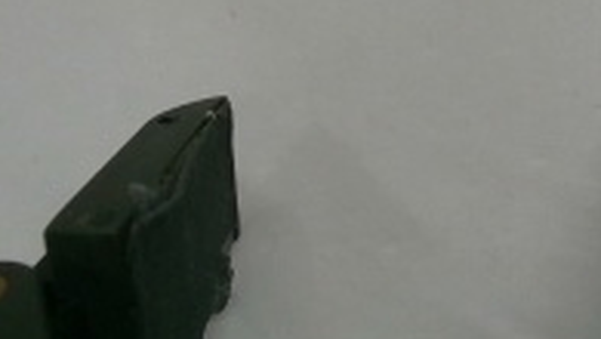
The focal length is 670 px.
<question>How far does the camera sit from the surface at (x=226, y=57)?</question>
<answer>~4.9 inches</answer>
<question>What is the distance between the camera and the surface at (x=473, y=32)?</question>
<answer>~4.8 inches</answer>
<question>Checking: how far is the surface at (x=315, y=211) from my camera right now?</question>
<answer>~4.4 inches</answer>
<question>Depth of the surface at (x=463, y=291) from the viewer?</question>
<answer>~4.0 inches</answer>
<question>Quick one: the surface at (x=248, y=201) nearer the lens than the surface at (x=60, y=254)? Reply YES or NO.</question>
<answer>NO</answer>
